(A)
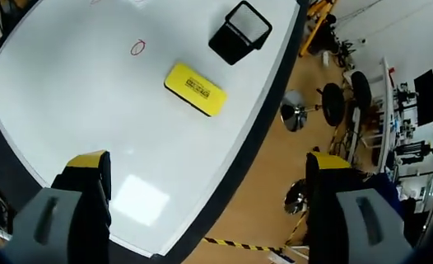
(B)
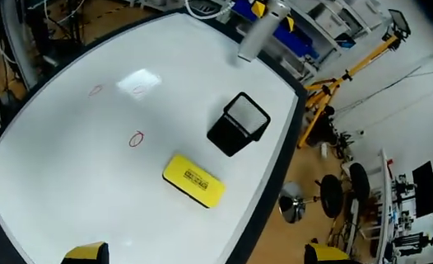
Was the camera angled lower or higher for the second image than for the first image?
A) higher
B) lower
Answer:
A
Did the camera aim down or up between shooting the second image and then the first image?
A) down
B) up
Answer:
A
